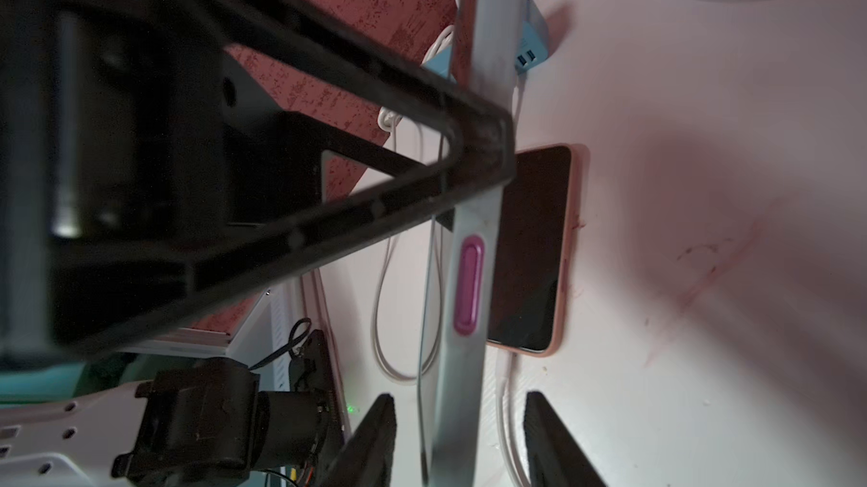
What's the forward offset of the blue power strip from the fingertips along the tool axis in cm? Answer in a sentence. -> That'd be 27.3 centimeters.
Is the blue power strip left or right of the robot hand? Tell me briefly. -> Hmm, right.
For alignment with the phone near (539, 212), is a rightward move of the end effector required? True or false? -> true
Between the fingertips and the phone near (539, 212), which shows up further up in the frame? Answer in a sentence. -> In the frame, the phone near (539, 212) appears further up.
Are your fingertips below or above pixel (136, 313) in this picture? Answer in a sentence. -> In the picture, the fingertips are below pixel (136, 313).
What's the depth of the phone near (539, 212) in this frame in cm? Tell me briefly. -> Depth: 24.4 centimeters.
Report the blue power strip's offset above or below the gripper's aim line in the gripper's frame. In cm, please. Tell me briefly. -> 9.6 centimeters up relative to the gripper axis.
